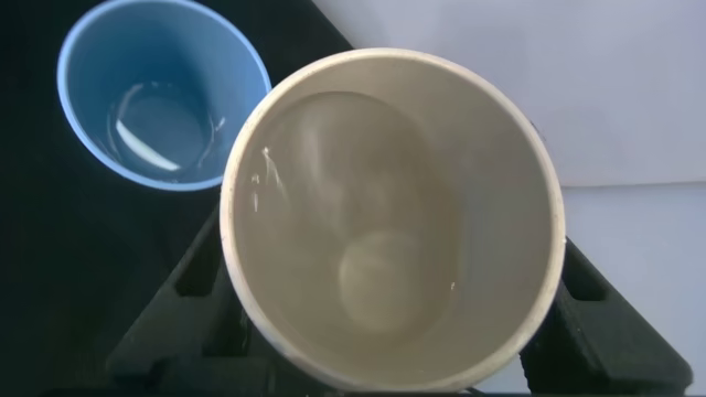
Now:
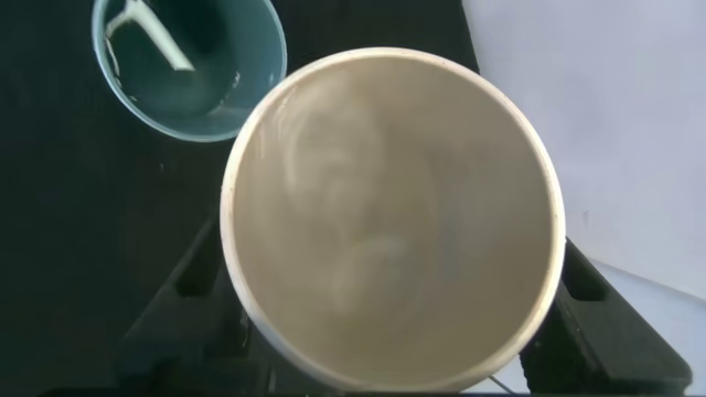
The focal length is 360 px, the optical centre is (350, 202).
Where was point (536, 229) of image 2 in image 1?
on the gripper
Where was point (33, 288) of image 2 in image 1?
out of view
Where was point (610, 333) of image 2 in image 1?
on the gripper
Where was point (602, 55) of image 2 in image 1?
out of view
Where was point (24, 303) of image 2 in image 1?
out of view
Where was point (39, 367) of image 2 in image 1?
out of view
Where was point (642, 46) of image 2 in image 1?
out of view
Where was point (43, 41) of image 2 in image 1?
out of view
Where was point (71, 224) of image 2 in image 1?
out of view
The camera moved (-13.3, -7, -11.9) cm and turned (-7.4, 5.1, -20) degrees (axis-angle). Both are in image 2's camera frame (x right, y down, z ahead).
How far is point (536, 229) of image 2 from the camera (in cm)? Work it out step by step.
In image 1: it moves with the camera, so can't triangulate
Depth: about 8.2 cm
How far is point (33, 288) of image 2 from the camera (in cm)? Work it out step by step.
In image 1: out of view, so can't triangulate
Depth: about 21.3 cm
